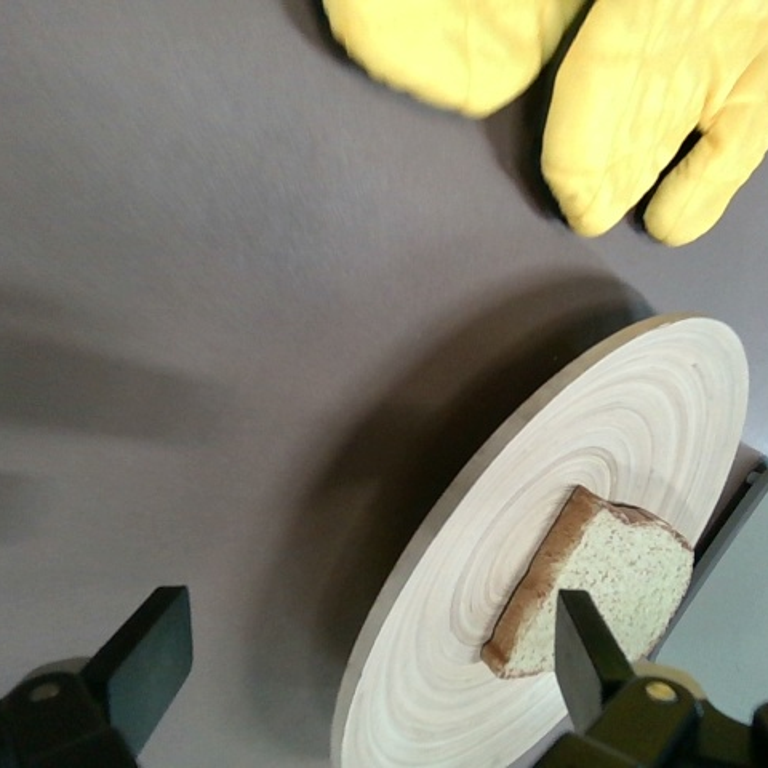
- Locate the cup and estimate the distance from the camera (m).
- The camera can't see the cup from here.
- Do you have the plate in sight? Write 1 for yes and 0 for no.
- 1
